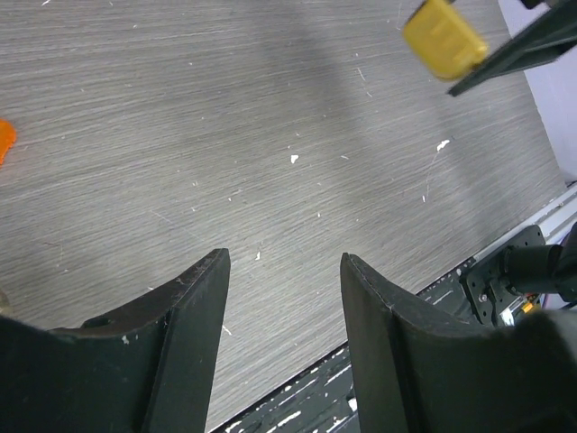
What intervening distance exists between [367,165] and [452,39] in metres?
0.23

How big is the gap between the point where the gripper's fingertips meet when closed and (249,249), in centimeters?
17.6

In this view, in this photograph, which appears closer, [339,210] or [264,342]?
[264,342]

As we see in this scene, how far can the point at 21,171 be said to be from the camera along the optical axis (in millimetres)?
251

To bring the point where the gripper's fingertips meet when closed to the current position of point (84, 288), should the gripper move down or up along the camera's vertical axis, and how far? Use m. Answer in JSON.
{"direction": "down", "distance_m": 0.035}

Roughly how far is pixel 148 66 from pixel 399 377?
322mm

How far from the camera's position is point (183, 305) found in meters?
0.09

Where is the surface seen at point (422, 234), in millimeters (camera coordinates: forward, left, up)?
(427, -162, -19)

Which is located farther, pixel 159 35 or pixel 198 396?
pixel 159 35

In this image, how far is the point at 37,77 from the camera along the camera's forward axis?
265mm

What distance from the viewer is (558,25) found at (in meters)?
0.18

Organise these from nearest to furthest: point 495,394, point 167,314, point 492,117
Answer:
1. point 495,394
2. point 167,314
3. point 492,117

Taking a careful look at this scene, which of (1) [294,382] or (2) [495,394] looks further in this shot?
(1) [294,382]

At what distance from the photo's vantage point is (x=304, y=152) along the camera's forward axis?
0.37m

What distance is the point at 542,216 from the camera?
56.1 centimetres

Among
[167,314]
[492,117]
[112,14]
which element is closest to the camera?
[167,314]

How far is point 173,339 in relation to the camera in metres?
0.07

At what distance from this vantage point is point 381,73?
441 mm

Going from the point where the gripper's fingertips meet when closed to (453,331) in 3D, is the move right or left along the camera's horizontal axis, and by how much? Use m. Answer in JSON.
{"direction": "right", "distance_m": 0.032}

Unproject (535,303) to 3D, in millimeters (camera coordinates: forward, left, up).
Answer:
(507, -358, -124)

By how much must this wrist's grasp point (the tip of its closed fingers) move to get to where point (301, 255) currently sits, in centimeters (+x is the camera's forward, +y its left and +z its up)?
(19.6, -1.5, -2.0)

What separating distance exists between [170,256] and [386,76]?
341mm

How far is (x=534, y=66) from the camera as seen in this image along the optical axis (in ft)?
0.73

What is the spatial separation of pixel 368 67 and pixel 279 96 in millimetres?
140

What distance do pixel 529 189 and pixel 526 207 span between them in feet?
0.11

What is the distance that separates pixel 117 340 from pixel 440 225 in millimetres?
450

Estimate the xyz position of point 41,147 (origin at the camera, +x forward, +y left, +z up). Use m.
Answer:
(0.260, 0.183, 0.052)
